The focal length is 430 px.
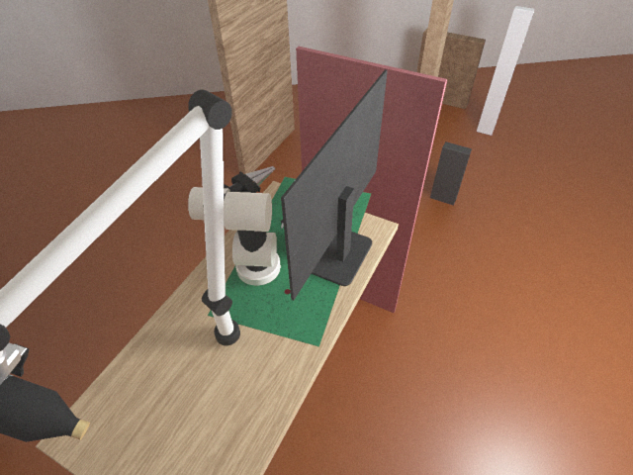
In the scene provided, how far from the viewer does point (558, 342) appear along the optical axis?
2.191 metres

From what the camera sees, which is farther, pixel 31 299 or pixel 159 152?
pixel 159 152

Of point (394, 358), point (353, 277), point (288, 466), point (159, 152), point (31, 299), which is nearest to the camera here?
point (31, 299)

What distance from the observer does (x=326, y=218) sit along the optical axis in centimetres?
116.4

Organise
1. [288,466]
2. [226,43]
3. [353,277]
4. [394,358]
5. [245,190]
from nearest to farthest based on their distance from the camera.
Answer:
[353,277] < [245,190] < [288,466] < [394,358] < [226,43]

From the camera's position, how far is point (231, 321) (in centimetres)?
121.5

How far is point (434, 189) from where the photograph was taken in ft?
9.357

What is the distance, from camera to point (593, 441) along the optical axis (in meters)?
1.873

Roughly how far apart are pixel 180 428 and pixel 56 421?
14.34 inches

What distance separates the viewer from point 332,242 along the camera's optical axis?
1.439 metres

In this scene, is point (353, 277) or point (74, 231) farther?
point (353, 277)

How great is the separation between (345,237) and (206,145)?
24.19 inches

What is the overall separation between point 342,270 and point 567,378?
144.0 cm

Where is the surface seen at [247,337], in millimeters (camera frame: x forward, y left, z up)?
(1218, 194, -284)

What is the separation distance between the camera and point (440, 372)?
2093mm

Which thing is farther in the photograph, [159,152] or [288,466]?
[288,466]

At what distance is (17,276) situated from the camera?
2.008 feet

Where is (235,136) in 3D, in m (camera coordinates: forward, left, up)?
(2.822, 0.528, 0.664)

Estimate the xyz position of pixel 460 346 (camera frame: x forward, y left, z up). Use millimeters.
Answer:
(2183, -730, -554)

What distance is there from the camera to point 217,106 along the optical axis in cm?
74.5

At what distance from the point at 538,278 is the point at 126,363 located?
220.7cm

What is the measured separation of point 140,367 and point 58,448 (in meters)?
0.248

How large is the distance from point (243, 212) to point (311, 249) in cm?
20.4
